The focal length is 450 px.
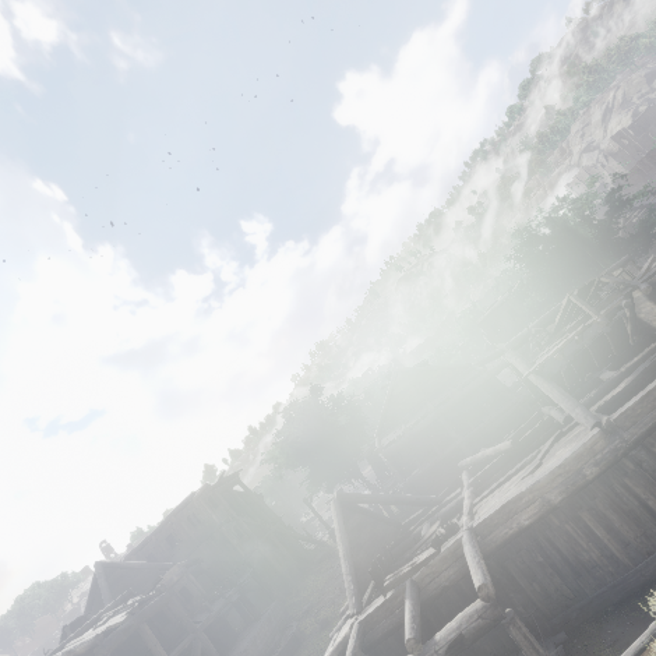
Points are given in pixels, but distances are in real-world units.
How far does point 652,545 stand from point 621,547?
2.22 ft

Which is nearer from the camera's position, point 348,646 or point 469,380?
point 348,646

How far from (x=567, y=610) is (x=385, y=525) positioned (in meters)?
10.1

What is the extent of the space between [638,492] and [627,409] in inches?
81.6

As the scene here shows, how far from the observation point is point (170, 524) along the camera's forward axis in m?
31.2

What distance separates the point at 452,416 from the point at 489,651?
111 ft

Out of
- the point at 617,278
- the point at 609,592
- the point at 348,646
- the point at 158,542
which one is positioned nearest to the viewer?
the point at 609,592

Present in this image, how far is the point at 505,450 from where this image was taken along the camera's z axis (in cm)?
1805

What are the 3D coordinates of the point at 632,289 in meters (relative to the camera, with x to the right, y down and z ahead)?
(9.12, -1.08, 13.57)

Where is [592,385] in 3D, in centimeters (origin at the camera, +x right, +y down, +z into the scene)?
(1033, 235, 1749)

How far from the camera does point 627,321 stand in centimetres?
1815

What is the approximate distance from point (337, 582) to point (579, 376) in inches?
767

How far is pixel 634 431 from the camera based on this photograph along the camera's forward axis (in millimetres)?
11393

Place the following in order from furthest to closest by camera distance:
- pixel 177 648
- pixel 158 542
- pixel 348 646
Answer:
pixel 158 542 → pixel 177 648 → pixel 348 646

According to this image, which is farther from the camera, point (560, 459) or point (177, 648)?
point (177, 648)

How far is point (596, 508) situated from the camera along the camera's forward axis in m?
11.5

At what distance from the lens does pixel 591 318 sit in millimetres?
14291

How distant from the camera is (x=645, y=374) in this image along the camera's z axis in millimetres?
13408

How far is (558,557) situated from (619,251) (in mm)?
27158

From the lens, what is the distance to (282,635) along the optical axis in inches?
929

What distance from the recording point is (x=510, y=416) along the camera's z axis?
30.1 metres

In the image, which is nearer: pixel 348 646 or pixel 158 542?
pixel 348 646

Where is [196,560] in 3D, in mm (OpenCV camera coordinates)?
(-8378, 14856, 27467)
